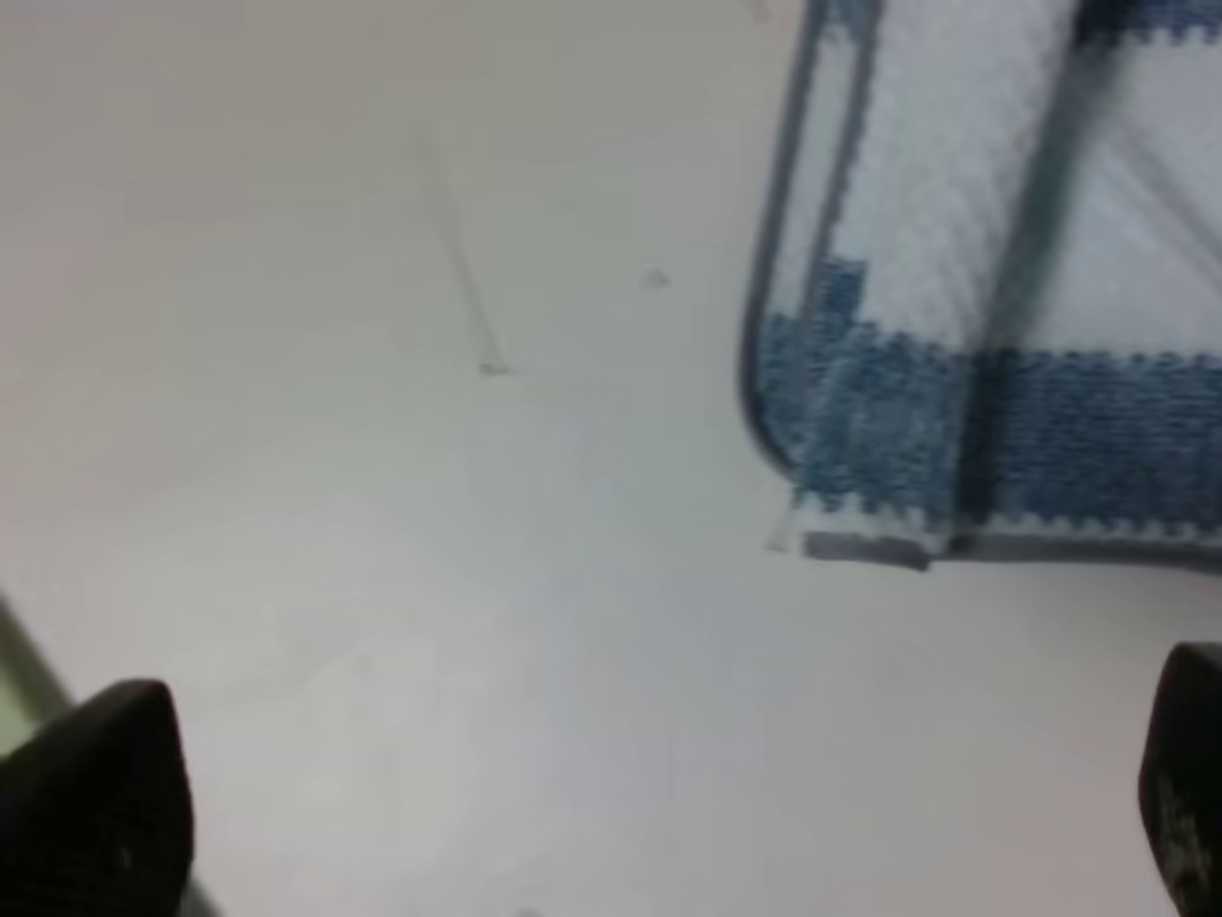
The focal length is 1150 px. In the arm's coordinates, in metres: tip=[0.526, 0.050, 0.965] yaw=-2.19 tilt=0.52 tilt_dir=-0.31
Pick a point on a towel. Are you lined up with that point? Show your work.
Towel: at (982, 167)
Spot straight below the gripper: (759, 633)
Offset right in the picture ≈ 0.057 m
Offset up in the picture ≈ 0.111 m
Picture right, in the arm's axes = (cos(yaw), sin(yaw)) = (cos(-2.19), sin(-2.19)) = (-0.580, -0.814)
Picture up, in the arm's axes = (-sin(yaw), cos(yaw)) = (0.814, -0.580)
Move = offset right * picture right + offset up * picture up = 0.057 * (-0.580, -0.814) + 0.111 * (0.814, -0.580) = (0.057, -0.111) m
Target = tip + move = (0.526, 0.050) + (0.057, -0.111) = (0.583, -0.061) m
Distance to move = sqrt(0.057^2 + (-0.111)^2) = 0.125 m
Lined up (within 0.02 m)? 0.125 >= 0.02, so no
